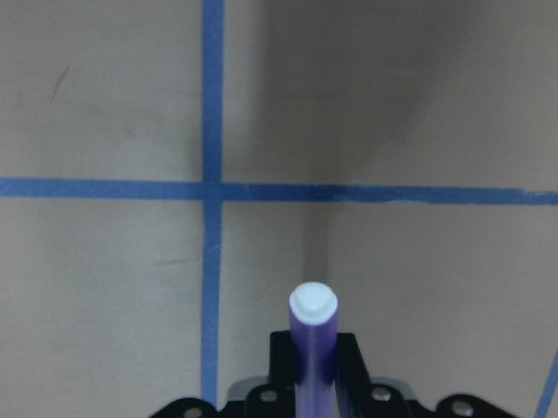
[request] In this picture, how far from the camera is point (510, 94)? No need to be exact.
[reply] 22 centimetres.
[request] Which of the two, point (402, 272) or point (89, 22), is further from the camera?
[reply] Point (402, 272).
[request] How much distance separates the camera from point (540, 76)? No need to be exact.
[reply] 22 centimetres.
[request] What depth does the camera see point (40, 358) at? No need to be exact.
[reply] 25 centimetres.
